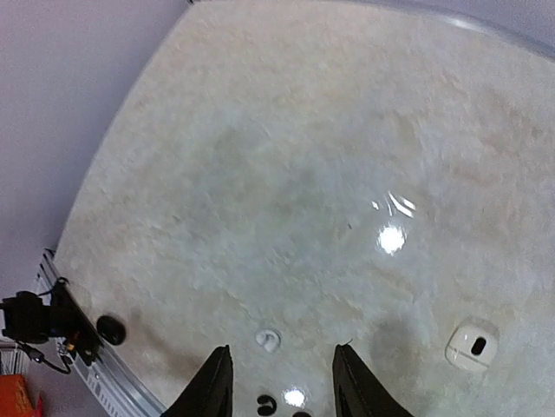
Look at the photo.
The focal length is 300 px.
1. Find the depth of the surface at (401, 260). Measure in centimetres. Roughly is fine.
29 centimetres.
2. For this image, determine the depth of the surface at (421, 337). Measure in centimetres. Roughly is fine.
26 centimetres.
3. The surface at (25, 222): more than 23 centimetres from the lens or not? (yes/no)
Yes.
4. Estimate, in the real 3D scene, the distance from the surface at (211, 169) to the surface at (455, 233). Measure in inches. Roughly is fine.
13 inches.
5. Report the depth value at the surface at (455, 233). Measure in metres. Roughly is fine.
0.28 metres.
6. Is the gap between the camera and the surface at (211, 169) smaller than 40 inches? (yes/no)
Yes.
